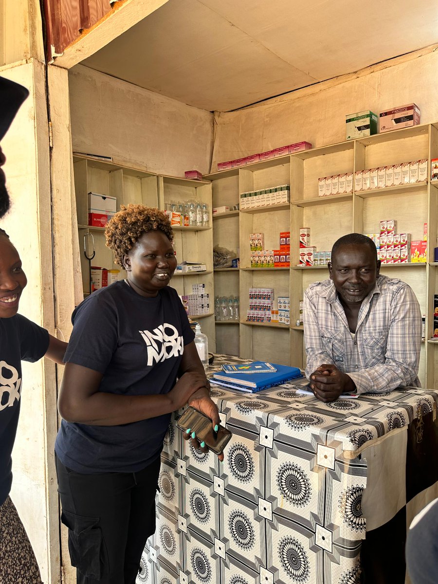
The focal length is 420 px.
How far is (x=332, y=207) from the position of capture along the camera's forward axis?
14.3 feet

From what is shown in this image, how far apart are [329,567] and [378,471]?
12.5 inches

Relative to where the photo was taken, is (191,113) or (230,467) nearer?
(230,467)

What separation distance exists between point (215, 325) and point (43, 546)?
3386mm

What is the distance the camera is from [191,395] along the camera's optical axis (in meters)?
1.51

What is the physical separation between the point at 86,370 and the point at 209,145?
453 cm

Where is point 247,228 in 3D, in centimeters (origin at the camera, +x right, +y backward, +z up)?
(34, -491, 75)

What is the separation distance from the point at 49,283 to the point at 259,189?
338cm

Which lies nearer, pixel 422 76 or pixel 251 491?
pixel 251 491

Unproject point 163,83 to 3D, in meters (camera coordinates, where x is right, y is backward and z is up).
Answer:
(-0.59, -4.43, 2.22)

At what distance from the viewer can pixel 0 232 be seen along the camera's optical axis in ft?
5.97

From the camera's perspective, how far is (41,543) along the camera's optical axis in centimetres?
214

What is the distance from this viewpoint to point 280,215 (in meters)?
4.78

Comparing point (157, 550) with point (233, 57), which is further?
point (233, 57)

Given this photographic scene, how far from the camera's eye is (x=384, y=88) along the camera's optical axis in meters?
4.00

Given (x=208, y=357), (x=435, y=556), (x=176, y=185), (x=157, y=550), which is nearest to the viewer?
(x=435, y=556)

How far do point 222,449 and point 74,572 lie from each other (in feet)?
4.92

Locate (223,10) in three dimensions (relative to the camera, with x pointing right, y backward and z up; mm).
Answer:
(32, -3193, 2158)

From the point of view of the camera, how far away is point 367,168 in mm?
4125

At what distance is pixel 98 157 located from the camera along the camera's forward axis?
153 inches

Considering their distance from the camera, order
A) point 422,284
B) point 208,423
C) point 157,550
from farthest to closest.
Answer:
point 422,284
point 157,550
point 208,423

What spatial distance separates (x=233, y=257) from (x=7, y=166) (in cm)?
344

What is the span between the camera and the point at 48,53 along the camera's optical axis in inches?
81.9
